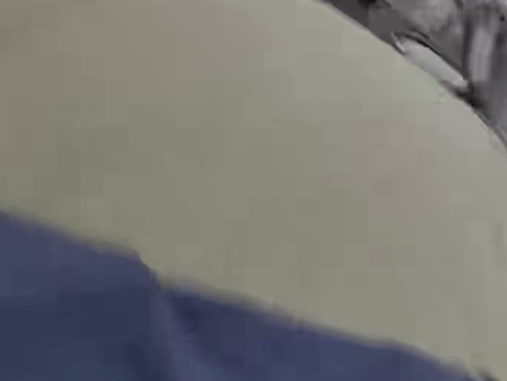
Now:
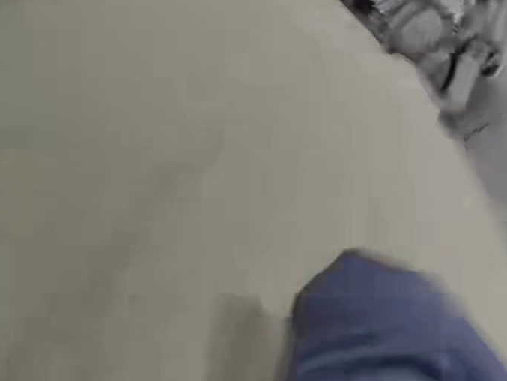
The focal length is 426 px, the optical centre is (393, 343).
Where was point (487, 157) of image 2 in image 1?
out of view
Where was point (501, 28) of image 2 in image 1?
out of view
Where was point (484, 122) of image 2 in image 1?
out of view
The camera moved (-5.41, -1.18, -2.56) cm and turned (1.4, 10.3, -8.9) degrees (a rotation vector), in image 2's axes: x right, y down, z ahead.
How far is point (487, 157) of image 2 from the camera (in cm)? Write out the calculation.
Same point in image 1: out of view, so can't triangulate
Depth by eye ≈ 304.9 cm
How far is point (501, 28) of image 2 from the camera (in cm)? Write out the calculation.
Same point in image 1: out of view, so can't triangulate
Depth by eye ≈ 192.0 cm
